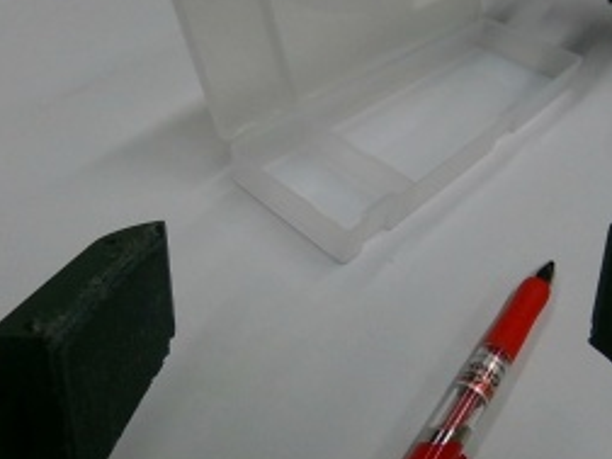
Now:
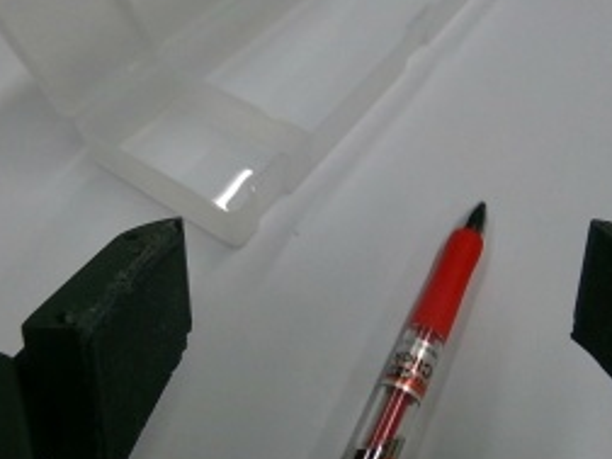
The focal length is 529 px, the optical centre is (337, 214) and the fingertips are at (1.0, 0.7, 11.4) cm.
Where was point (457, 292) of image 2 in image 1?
[526, 325]
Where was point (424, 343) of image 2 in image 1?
[495, 358]
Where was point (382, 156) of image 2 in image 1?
[469, 212]
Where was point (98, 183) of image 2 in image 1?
[234, 196]
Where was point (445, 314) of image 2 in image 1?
[514, 340]
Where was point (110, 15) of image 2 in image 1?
[270, 67]
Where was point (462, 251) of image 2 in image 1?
[532, 294]
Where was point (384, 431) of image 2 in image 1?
[456, 419]
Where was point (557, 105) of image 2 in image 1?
out of view
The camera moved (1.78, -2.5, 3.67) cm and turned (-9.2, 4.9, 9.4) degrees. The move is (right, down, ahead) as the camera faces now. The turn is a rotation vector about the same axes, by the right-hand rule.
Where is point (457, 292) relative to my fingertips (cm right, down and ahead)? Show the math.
Same point in image 1: (526, 325)
Lens distortion: small
Corrected for the turn = (526, 325) rotated by (9.2, -4.9, -9.4) degrees = (482, 210)
Parallax in y = 210 - 292 = -82 px
Pixels from centre = 210 - 214 = -4 px
Depth = (focal length * move down - pixels from centre * move ahead) / parallax = (529 * (-2.5) - (-4) * 3.67) / (-82) = (-1322.5 - (-14.68)) / (-82) = -1307.82 / (-82) = 15.9 cm
Right of the camera = (x - centre x) * depth / focal length = (457 - 337) * 15.9 / 529 = 3.6 cm
Down from the camera = (y - centre y) * depth / focal length = (292 - 214) * 15.9 / 529 = 2.3 cm
Offset = (right, down, depth) - fingertips = (3.6, 2.3, 15.9) - (1.0, 0.7, 11.4) = (2.6, 1.6, 4.5) cm
Between the fingers? no
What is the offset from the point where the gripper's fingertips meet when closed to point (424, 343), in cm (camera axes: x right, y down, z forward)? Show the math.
Same point in image 1: (495, 358)
Lens distortion: small
Corrected for the turn = (495, 358) rotated by (9.2, -4.9, -9.4) degrees = (457, 246)
Parallax in y = 246 - 343 = -97 px
Pixels from centre = 246 - 214 = 32 px
Depth = (focal length * move down - pixels from centre * move ahead) / parallax = (529 * (-2.5) - 32 * 3.67) / (-97) = (-1322.5 - 117.44) / (-97) = -1439.94 / (-97) = 14.8 cm
Right of the camera = (x - centre x) * depth / focal length = (424 - 337) * 14.8 / 529 = 2.4 cm
Down from the camera = (y - centre y) * depth / focal length = (343 - 214) * 14.8 / 529 = 3.6 cm
Offset = (right, down, depth) - fingertips = (2.4, 3.6, 14.8) - (1.0, 0.7, 11.4) = (1.4, 2.9, 3.4) cm
Between the fingers? no
